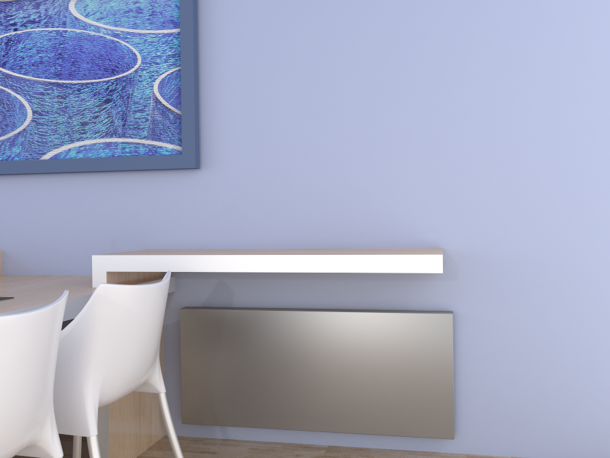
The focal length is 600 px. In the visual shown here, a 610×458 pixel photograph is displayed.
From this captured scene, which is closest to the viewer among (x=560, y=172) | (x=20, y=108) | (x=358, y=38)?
(x=560, y=172)

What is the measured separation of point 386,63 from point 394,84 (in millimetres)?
96

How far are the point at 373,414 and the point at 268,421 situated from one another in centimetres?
45

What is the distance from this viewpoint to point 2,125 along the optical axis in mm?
2833

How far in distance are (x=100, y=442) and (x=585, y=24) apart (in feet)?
8.06

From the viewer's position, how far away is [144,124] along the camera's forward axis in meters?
2.67

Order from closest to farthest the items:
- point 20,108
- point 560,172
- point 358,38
point 560,172
point 358,38
point 20,108

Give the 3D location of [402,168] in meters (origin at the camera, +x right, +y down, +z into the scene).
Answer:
(0.40, -0.25, 2.49)

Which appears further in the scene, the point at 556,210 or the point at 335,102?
the point at 335,102

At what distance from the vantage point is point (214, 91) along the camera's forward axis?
2.67 meters

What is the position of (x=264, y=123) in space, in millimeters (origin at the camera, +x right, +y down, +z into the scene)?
(-173, -456, 2619)

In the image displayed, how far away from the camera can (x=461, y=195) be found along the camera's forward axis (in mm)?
2438

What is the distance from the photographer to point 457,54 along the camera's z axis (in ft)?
7.98

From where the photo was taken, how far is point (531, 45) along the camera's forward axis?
2.37 m

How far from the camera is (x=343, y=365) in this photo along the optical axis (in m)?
2.48

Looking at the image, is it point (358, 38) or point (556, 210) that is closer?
point (556, 210)

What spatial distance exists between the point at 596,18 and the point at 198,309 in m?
1.99

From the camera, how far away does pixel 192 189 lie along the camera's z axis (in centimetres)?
270

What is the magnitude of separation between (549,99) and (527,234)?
0.54 m

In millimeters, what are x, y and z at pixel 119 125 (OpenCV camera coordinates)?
(-820, -457, 2698)

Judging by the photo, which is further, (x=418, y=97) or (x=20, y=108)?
(x=20, y=108)

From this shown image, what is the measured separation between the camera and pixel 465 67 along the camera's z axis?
7.96 ft

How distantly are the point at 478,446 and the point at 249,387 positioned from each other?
0.97 m
